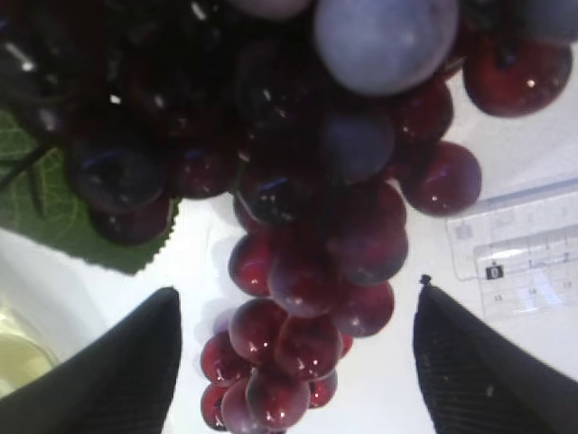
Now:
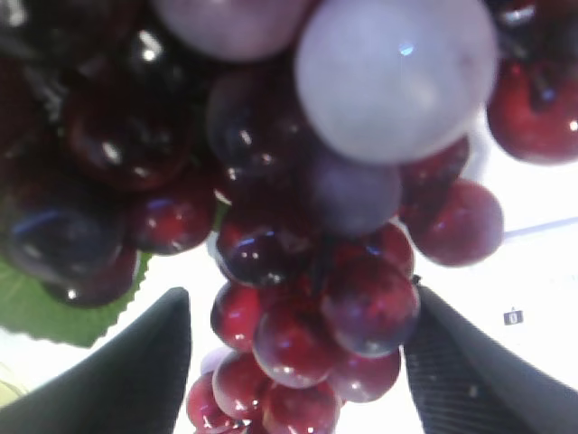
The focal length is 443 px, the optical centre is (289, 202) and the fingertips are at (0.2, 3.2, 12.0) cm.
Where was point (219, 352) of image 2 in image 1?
[229, 311]
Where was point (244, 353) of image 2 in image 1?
[257, 299]
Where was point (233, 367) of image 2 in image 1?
[247, 314]
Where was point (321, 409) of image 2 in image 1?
[325, 344]
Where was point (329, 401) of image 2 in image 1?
[331, 338]
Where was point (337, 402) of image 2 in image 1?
[338, 342]
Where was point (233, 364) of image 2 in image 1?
[247, 311]
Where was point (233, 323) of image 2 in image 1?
[248, 270]
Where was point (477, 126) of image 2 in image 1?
[457, 91]
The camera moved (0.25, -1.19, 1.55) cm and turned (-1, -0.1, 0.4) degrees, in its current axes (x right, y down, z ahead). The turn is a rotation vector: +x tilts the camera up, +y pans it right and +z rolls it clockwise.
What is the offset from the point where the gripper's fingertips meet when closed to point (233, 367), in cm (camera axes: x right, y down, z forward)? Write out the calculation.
Same point in image 1: (247, 314)
Lens distortion: small
Without the rotation = (247, 314) rotated by (1, 0.1, -0.4) degrees = (249, 306)
Parallax in y = 306 - 367 = -61 px
Pixels from centre = 306 - 202 = 104 px
Depth = (focal length * move down - pixels from centre * move ahead) / parallax = (443 * (-1.19) - 104 * 1.55) / (-61) = (-527.17 - 161.2) / (-61) = -688.37 / (-61) = 11.3 cm
Right of the camera = (x - centre x) * depth / focal length = (233 - 289) * 11.3 / 443 = -1.4 cm
Down from the camera = (y - centre y) * depth / focal length = (367 - 202) * 11.3 / 443 = 4.2 cm
From the fingertips = (right, down, depth) - fingertips = (-1.4, 4.2, 11.3) - (0.2, 3.2, 12.0) = (-1.6, 1.0, -0.7) cm
Between the fingers? yes
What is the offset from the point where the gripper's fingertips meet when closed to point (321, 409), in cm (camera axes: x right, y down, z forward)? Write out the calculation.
Same point in image 1: (325, 344)
Lens distortion: small
Without the rotation = (325, 344) rotated by (1, 0.1, -0.4) degrees = (327, 335)
Parallax in y = 335 - 409 = -74 px
Pixels from centre = 335 - 202 = 133 px
Depth = (focal length * move down - pixels from centre * move ahead) / parallax = (443 * (-1.19) - 133 * 1.55) / (-74) = (-527.17 - 206.15) / (-74) = -733.32 / (-74) = 9.9 cm
Right of the camera = (x - centre x) * depth / focal length = (321 - 289) * 9.9 / 443 = 0.7 cm
Down from the camera = (y - centre y) * depth / focal length = (409 - 202) * 9.9 / 443 = 4.6 cm
From the fingertips = (right, down, depth) - fingertips = (0.7, 4.6, 9.9) - (0.2, 3.2, 12.0) = (0.5, 1.4, -2.1) cm
Between the fingers? yes
